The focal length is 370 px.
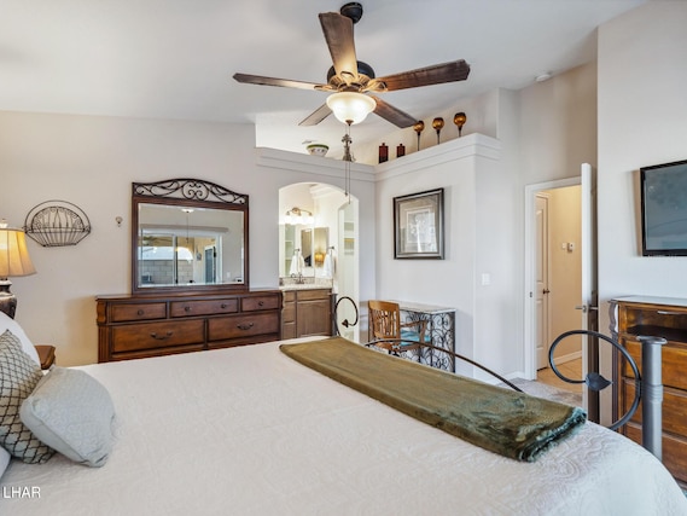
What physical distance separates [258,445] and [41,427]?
1.85ft

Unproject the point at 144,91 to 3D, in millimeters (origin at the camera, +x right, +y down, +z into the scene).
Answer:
(-1694, -1417, 3125)

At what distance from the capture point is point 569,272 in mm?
4731

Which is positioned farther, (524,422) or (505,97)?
(505,97)

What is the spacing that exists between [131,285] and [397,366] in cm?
291

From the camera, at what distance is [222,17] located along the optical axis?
232 cm

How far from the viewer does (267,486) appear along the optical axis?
916mm

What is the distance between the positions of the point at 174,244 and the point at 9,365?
9.09 feet

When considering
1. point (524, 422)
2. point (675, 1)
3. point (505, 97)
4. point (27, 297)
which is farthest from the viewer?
point (505, 97)

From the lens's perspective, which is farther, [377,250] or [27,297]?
[377,250]

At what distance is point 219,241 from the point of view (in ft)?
13.0

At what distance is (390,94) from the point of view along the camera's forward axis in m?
3.75

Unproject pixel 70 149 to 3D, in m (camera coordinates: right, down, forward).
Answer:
(-2.50, -0.99, 3.36)

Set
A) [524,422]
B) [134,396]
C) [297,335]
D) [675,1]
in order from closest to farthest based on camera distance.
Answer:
[524,422]
[134,396]
[675,1]
[297,335]

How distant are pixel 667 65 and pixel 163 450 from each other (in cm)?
349

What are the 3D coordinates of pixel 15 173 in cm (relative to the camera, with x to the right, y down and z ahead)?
(-284, -73, 317)

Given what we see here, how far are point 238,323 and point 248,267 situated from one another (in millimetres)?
700

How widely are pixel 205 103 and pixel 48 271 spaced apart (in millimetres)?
2072

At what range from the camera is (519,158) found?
407 centimetres

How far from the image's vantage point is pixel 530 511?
82 cm

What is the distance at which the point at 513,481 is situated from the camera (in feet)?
3.03

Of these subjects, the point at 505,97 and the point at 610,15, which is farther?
the point at 505,97

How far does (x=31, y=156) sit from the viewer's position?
10.6 ft
